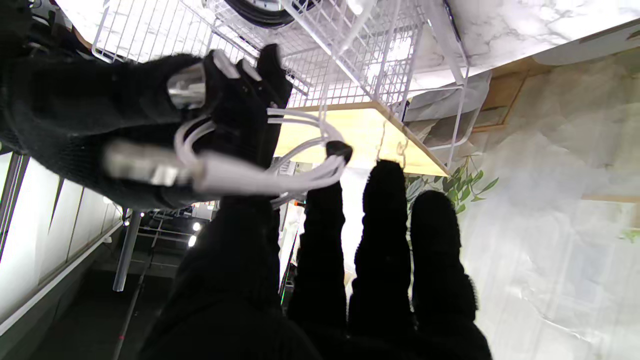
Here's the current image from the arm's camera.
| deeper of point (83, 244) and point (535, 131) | point (83, 244) |
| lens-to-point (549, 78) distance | 23.6 inches |
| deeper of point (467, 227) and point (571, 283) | point (467, 227) |
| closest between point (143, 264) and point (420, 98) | point (420, 98) |
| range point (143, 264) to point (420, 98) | 226.4 inches |
